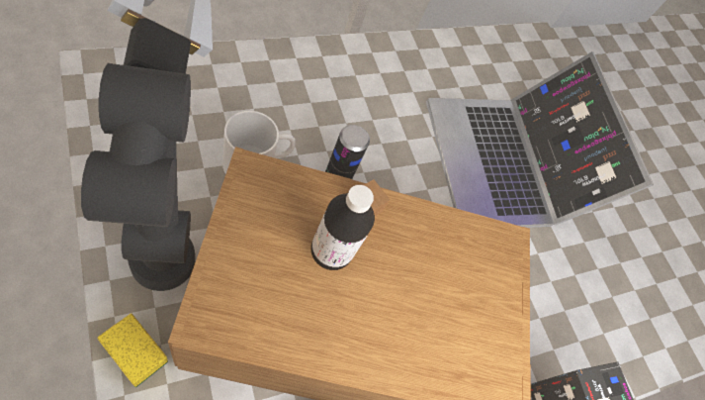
Question: Which of these is closer to the viewer: the spot at pixel x=556, y=130 or the sponge at x=132, y=350?
Answer: The sponge at x=132, y=350.

Question: When you look at this picture and think about how far things are from the camera, which would you say is nearer, the can at x=348, y=151 or the laptop at x=539, y=150?
Answer: The can.

Question: Looking at this photo, what's the depth of the spot at pixel x=44, y=259?
Answer: About 142.5 cm.

